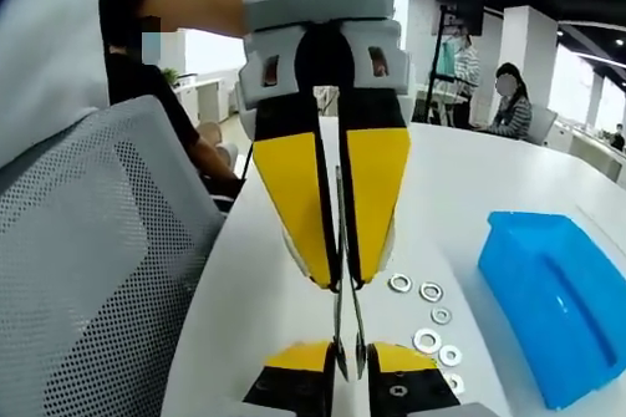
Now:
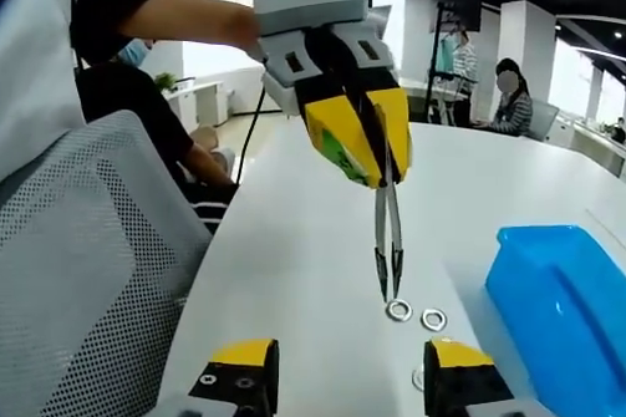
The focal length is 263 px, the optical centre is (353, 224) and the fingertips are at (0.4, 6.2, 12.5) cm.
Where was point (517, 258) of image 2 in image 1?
[507, 241]
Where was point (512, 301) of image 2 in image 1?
[502, 279]
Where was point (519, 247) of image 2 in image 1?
[509, 230]
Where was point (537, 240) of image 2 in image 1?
[526, 226]
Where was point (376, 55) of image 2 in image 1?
[384, 60]
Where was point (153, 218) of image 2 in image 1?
[171, 200]
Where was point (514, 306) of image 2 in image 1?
[505, 283]
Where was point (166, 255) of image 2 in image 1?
[182, 236]
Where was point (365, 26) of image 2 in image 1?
[386, 26]
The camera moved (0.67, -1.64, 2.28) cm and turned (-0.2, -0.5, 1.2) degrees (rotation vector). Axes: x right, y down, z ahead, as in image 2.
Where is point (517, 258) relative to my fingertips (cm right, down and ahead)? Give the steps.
Match in image 1: (507, 241)
Lens distortion: too large to triangulate
Depth by eye ≈ 15.6 cm
Right of the camera ≈ 11.3 cm
Down from the camera ≈ 2.3 cm
From the fingertips = (right, down, depth) − fingertips = (11.3, 2.3, 15.6) − (0.4, 6.2, 12.5) = (10.9, -3.9, 3.1) cm
If I closed now, would that point be between the fingertips? no
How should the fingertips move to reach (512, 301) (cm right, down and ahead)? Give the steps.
Match in image 1: (502, 279)
Lens distortion: too large to triangulate
Depth by eye ≈ 16.0 cm
Right of the camera ≈ 11.5 cm
Down from the camera ≈ 5.6 cm
From the fingertips = (right, down, depth) − fingertips = (11.5, 5.6, 16.0) − (0.4, 6.2, 12.5) = (11.1, -0.6, 3.5) cm
If I closed now, would that point be between the fingertips? no
